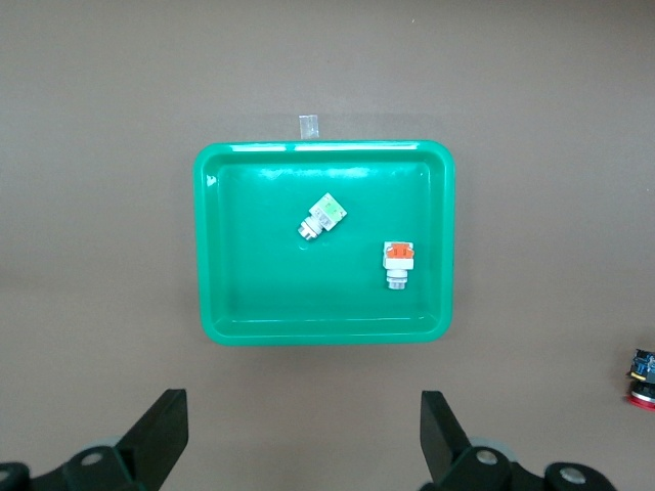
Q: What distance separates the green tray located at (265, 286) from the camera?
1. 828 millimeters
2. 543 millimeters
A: 2
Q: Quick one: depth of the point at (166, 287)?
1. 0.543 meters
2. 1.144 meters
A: 1
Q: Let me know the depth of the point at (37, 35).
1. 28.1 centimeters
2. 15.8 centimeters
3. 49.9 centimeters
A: 3
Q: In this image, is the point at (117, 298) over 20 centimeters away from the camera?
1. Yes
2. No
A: 1
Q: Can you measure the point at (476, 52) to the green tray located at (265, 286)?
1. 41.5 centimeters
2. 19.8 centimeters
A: 1
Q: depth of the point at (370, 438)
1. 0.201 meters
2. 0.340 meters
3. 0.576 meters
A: 3
